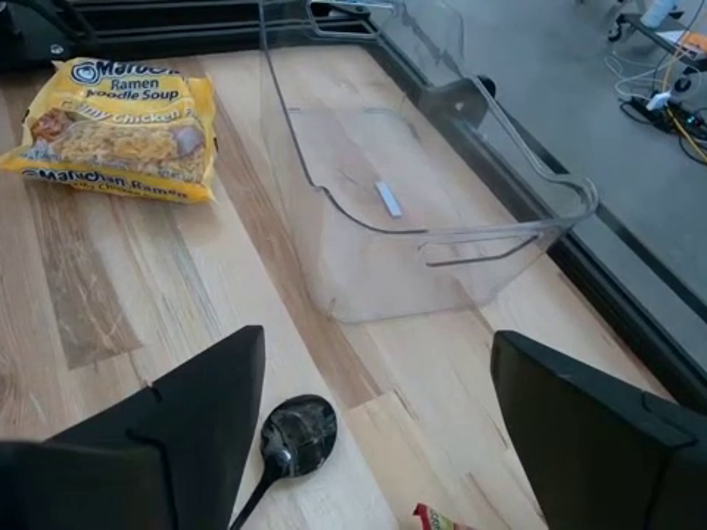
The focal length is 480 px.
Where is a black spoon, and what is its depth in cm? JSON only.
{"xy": [298, 432], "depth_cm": 26.2}
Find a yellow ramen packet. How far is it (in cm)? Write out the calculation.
Position in the image: (118, 127)
Endpoints: (25, 117), (214, 138)
Apparent size = √((214 - 25)² + (138 - 117)²) = 190 px
Actual size ≈ 12.9 cm
Depth = focal length × actual size / apparent size = 480 × 12.9 / 190 = 32.6 cm
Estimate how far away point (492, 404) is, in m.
0.31
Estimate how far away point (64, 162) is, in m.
0.31
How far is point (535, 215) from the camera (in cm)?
35.5
